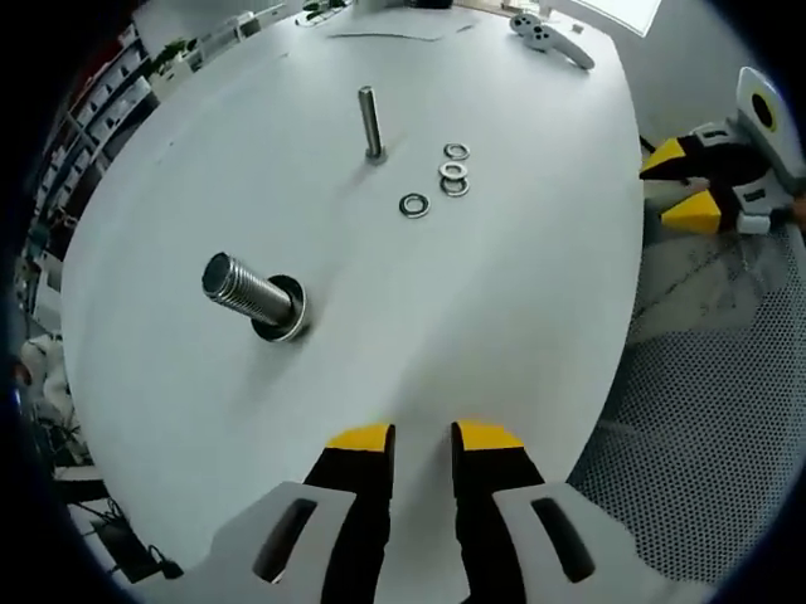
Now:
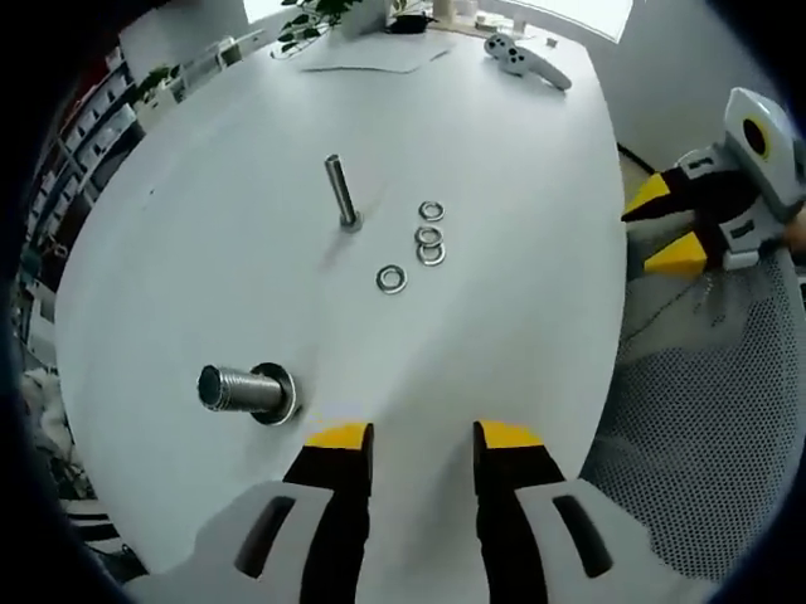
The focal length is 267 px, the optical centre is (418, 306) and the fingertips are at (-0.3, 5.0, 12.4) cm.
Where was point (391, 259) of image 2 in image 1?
[415, 189]
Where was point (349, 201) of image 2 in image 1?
[377, 133]
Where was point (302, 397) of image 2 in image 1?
[311, 312]
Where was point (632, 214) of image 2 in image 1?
[650, 172]
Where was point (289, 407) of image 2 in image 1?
[295, 321]
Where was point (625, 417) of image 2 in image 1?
[630, 400]
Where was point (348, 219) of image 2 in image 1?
[374, 151]
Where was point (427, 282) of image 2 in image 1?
[450, 211]
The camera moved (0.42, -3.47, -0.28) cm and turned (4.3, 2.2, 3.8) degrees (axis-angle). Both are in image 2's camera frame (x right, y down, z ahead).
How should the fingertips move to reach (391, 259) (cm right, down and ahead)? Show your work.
Match in image 1: (415, 189)
Lens distortion: too large to triangulate
Estimated depth ≈ 17.5 cm
Right of the camera = (x − centre x) × depth ÷ focal length = (391 − 418) × 17.5 ÷ 267 = -1.8 cm
Down from the camera = (y − centre y) × depth ÷ focal length = (259 − 306) × 17.5 ÷ 267 = -3.1 cm
Offset = (right, down, depth) − fingertips = (-1.8, -3.1, 17.5) − (-0.3, 5.0, 12.4) = (-1.5, -8.1, 5.1) cm
Between the fingers? no
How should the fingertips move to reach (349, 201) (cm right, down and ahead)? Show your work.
Match in image 1: (377, 133)
Lens distortion: too large to triangulate
Estimated depth ≈ 16.0 cm
Right of the camera ≈ -4.5 cm
Down from the camera ≈ -6.8 cm
Offset = (right, down, depth) − fingertips = (-4.5, -6.8, 16.0) − (-0.3, 5.0, 12.4) = (-4.2, -11.8, 3.6) cm
Between the fingers? no
